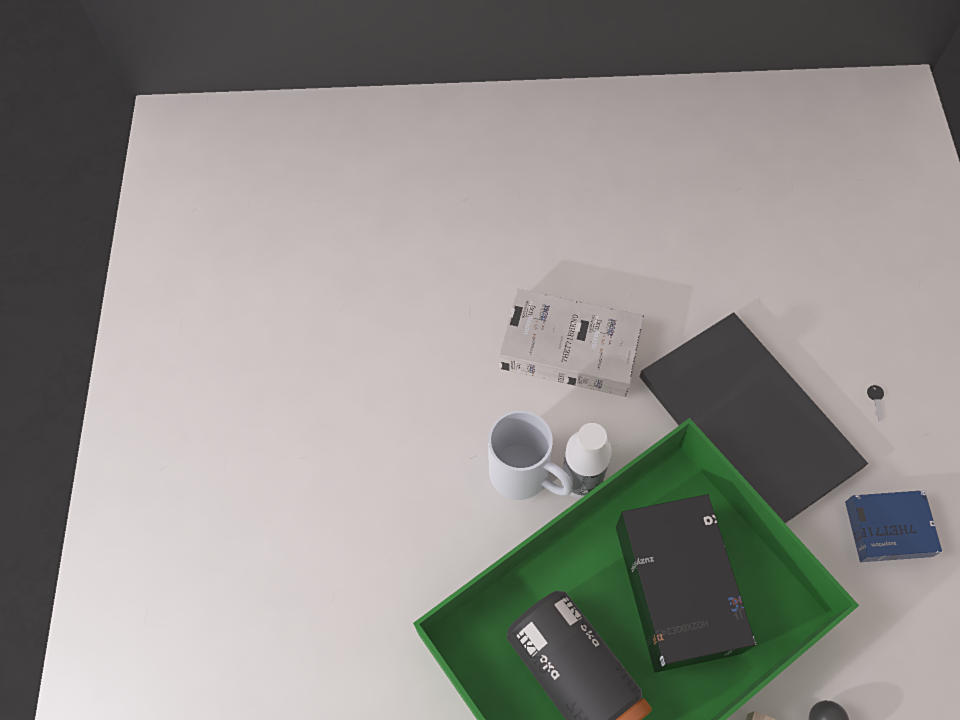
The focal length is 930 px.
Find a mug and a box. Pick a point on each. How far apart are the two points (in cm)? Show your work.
Mug: at (523, 450), depth ≈ 111.6 cm
Box: at (893, 526), depth ≈ 104.4 cm
Difference in the image plane ≈ 41.8 cm
Depth difference = 111.6 - 104.4 = 7.2 cm
Distance = √(difference in the image plane² + depth difference²) = √(41.8² + 7.2²) = 42.4 cm
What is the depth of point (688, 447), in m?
1.09
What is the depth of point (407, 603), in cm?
104.4
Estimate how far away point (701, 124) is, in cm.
132.7
